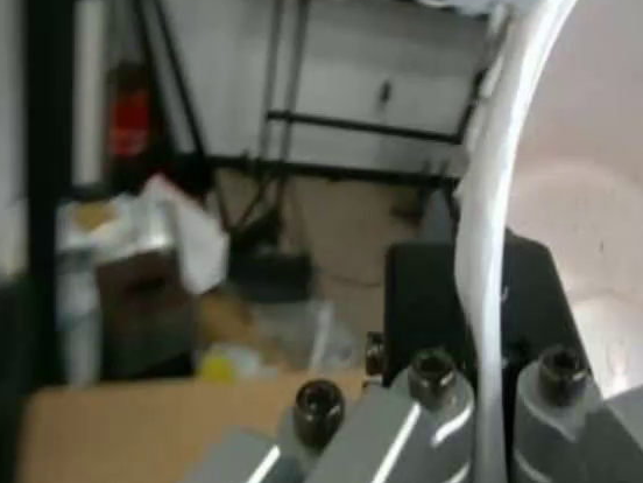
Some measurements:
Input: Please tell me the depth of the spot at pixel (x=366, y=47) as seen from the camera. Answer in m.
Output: 3.0 metres.
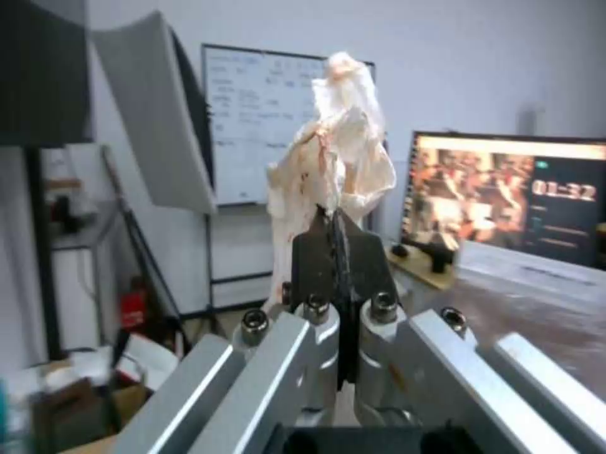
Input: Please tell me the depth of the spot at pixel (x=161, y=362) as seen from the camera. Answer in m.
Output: 1.7 metres.
